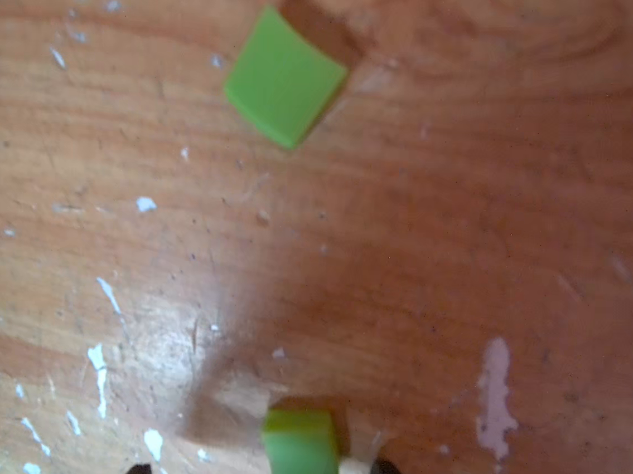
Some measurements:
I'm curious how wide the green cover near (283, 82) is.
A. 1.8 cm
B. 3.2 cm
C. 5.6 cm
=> A. 1.8 cm
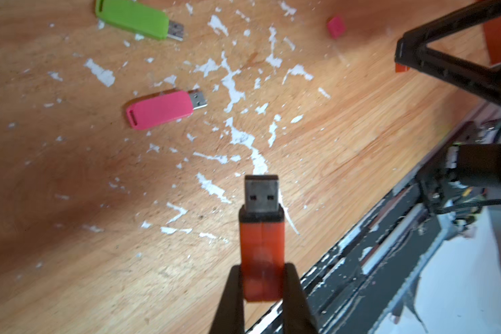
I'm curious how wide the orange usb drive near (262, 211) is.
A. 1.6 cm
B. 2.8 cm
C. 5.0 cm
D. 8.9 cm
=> A. 1.6 cm
